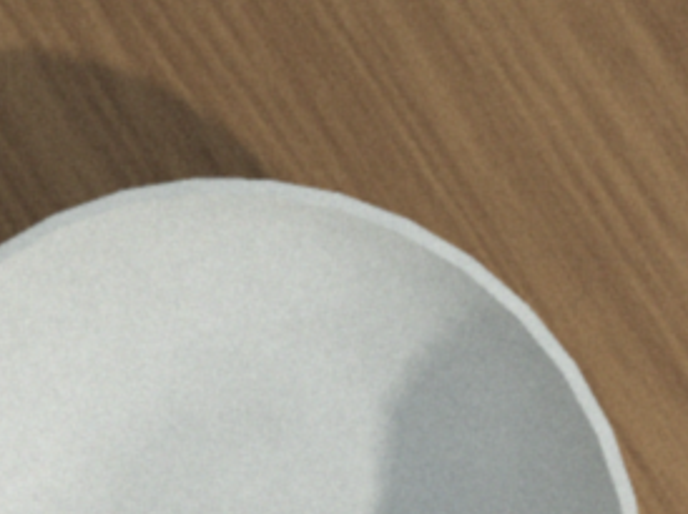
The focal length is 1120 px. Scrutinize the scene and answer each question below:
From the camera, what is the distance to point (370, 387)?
0.270 m

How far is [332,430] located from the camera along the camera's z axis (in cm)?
27.2

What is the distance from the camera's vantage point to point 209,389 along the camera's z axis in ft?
0.896

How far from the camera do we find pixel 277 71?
0.277 meters

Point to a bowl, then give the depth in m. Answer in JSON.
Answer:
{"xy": [234, 505], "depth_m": 0.273}

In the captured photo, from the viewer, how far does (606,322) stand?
27.3 centimetres
